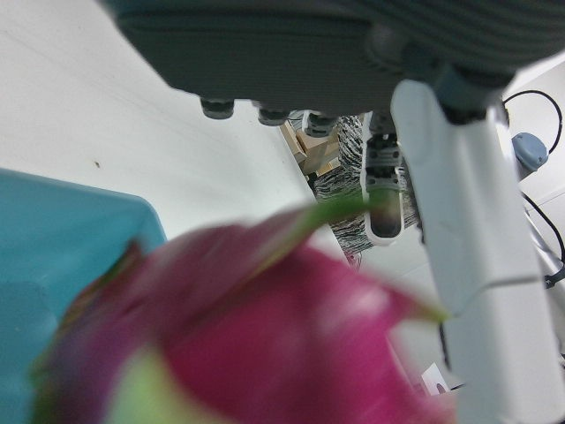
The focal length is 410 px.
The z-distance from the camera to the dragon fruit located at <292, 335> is eleven centimetres.
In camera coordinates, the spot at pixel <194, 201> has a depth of fifty-seven centimetres.
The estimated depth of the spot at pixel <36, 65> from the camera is forty-one centimetres.
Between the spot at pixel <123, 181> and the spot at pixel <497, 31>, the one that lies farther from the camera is the spot at pixel <123, 181>.
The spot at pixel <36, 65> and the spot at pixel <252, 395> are forty-four centimetres apart.
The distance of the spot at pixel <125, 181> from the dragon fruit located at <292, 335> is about thirty-nine centimetres.
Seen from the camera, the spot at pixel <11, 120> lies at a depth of thirty-five centimetres.
